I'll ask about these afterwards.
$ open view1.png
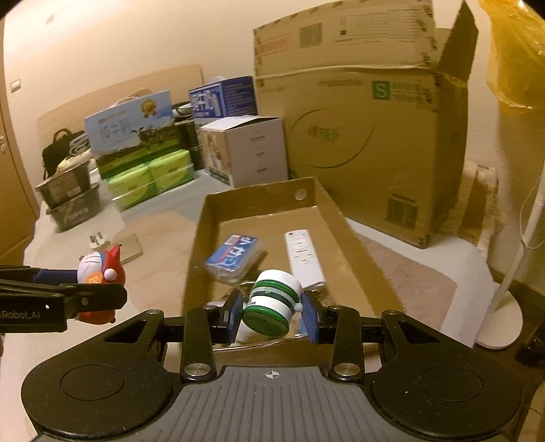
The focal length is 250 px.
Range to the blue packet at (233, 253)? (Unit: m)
0.360 m.

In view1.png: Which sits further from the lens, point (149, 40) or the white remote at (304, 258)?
Point (149, 40).

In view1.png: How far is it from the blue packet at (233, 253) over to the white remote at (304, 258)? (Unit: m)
0.100 m.

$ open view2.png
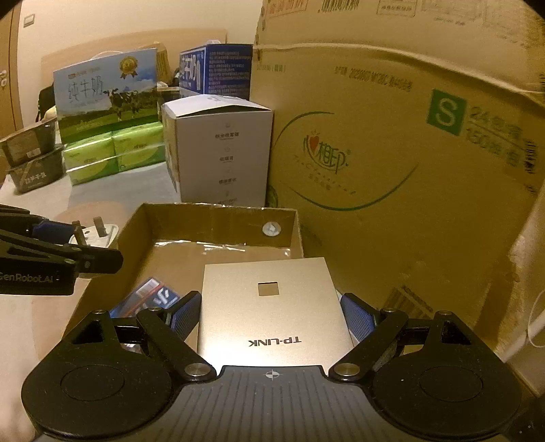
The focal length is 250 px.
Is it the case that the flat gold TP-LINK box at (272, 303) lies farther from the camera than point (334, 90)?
No.

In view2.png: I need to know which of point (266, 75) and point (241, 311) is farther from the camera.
Point (266, 75).

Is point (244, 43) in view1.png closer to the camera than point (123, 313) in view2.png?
No.

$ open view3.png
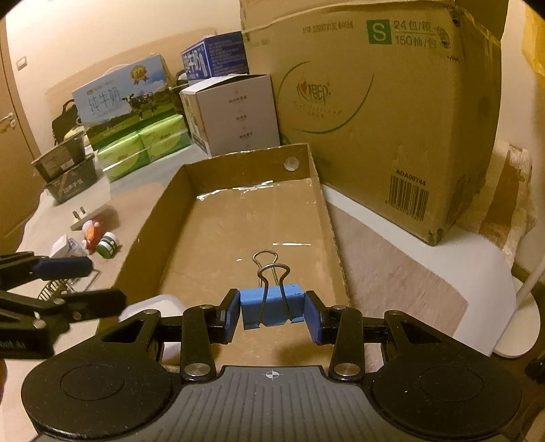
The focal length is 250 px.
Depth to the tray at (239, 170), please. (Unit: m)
0.404 m.

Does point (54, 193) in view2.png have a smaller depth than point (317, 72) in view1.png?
No.

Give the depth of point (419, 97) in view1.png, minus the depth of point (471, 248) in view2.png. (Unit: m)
0.105 m.

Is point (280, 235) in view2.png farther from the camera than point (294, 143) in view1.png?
No.

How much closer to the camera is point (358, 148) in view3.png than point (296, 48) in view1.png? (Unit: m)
0.069 m.

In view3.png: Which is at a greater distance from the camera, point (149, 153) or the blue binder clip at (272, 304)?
Point (149, 153).

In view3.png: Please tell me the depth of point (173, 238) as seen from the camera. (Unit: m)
0.340 m.

